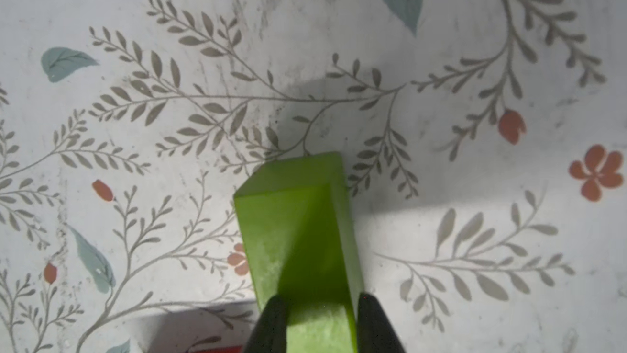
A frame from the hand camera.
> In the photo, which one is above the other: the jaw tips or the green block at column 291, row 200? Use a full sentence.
The green block at column 291, row 200 appears above the jaw tips in the photo.
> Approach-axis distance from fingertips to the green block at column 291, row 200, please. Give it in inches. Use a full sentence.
For the fingertips to be even with the green block at column 291, row 200, the arm must advance 0.4 in.
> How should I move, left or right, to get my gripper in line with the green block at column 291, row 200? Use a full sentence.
To grasp the green block at column 291, row 200, the jaws have to slide left.
